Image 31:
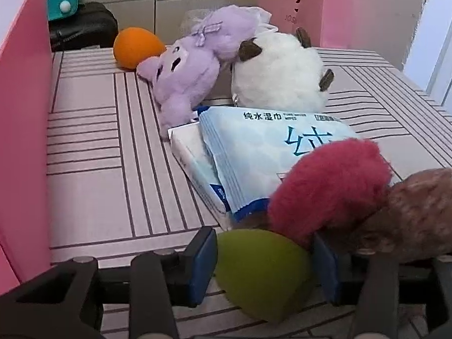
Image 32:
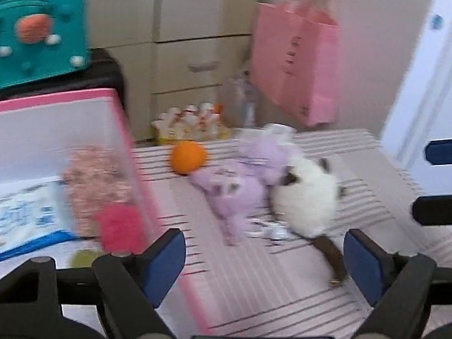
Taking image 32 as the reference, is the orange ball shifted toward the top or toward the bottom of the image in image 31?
toward the top

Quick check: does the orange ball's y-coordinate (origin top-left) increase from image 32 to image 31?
no

